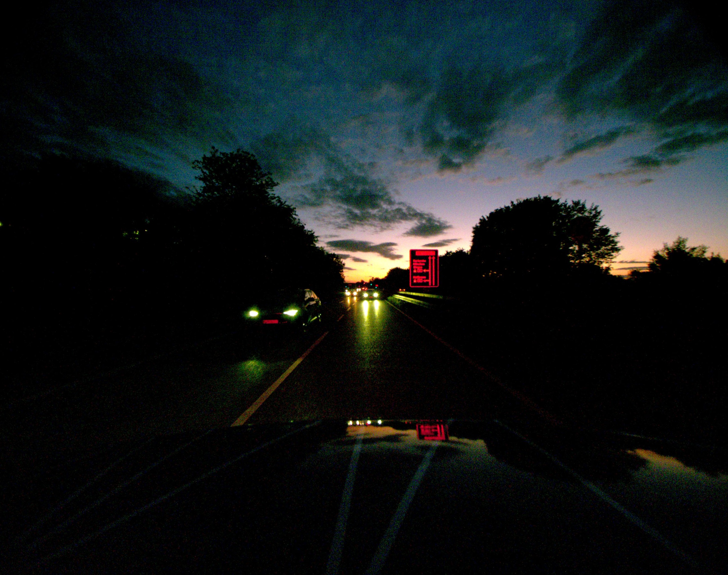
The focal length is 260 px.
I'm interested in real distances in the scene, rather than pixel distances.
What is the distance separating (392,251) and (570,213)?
19.7 metres

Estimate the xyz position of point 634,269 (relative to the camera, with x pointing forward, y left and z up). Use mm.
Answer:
(71555, -75431, 5980)

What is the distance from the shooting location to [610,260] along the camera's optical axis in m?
24.9

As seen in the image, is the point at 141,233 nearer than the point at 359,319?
No

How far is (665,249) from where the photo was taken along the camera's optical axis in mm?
25289

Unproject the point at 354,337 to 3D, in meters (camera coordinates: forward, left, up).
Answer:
(8.74, 0.36, -1.62)

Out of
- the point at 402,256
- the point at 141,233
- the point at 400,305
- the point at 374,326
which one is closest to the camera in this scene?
the point at 374,326

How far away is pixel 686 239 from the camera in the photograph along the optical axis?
78.0ft

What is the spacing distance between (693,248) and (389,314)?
31.9 m

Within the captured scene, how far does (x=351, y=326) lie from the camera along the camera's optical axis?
1136 centimetres

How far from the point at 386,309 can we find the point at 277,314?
1191 cm

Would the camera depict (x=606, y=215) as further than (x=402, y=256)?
Yes

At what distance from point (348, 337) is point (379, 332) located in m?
1.35

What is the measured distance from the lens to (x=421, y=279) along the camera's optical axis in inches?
875

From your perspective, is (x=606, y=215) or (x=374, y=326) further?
(x=606, y=215)

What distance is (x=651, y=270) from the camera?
2620 cm

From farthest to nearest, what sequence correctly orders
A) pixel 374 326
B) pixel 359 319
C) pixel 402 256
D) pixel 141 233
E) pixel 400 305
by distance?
pixel 141 233, pixel 402 256, pixel 400 305, pixel 359 319, pixel 374 326

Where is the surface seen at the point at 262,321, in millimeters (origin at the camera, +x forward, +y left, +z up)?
(8219, 3310, -985)

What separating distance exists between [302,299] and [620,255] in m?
28.9

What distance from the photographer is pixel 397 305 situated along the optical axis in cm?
2157

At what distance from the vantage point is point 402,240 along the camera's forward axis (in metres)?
21.9

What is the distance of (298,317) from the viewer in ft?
28.8

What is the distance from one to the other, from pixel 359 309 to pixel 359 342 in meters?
12.1
